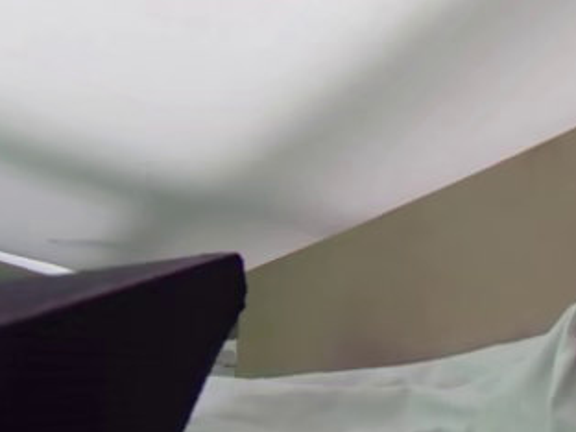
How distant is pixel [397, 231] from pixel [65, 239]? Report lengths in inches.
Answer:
24.5 in
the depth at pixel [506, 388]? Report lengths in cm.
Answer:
46.6 cm
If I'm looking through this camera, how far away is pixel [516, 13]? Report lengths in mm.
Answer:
452 mm
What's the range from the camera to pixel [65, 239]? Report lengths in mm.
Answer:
1040 mm
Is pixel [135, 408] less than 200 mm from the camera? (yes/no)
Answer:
yes
